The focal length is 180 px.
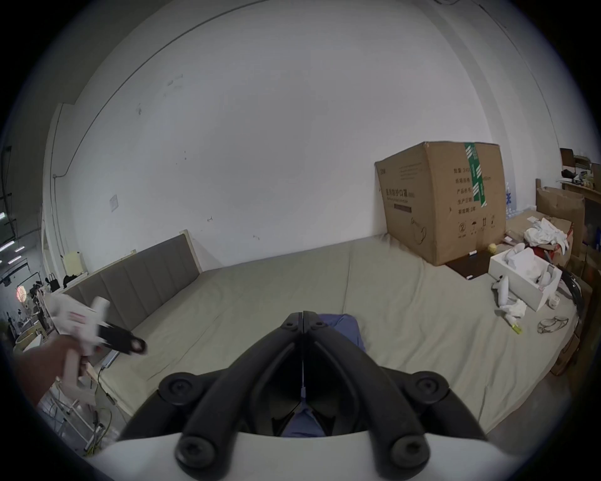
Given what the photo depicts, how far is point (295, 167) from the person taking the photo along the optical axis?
3.638ft

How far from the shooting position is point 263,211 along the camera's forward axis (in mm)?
1204

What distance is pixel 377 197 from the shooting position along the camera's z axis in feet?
3.675

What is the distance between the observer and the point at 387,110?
3.048 ft

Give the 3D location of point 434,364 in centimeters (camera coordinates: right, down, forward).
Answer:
(28.5, 26.3, 24.5)

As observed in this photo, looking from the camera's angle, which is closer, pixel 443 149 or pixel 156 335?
pixel 443 149

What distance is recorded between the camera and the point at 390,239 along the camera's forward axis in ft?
3.364

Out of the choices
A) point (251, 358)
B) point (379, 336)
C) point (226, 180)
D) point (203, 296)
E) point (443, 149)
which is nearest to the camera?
point (251, 358)

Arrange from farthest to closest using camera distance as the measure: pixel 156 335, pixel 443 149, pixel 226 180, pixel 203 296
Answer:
pixel 226 180 → pixel 203 296 → pixel 156 335 → pixel 443 149

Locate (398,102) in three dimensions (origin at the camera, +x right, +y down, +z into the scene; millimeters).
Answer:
(712, -998, 896)

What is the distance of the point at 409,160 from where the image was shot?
62.7 centimetres

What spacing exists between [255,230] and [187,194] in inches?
25.41

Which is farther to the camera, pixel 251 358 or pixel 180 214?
pixel 180 214

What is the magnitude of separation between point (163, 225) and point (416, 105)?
2.320m

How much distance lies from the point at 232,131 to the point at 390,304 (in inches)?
53.92

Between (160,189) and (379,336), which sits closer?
(379,336)

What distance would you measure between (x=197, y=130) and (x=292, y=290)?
136.1cm

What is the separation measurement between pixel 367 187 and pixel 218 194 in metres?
1.055

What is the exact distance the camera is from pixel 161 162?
1.144 metres

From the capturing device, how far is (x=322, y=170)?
1.101 metres

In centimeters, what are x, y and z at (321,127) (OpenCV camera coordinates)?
(14.1, -74.6, 102.0)

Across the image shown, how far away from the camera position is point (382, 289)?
57.3 cm

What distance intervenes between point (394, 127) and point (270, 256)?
4.277 feet
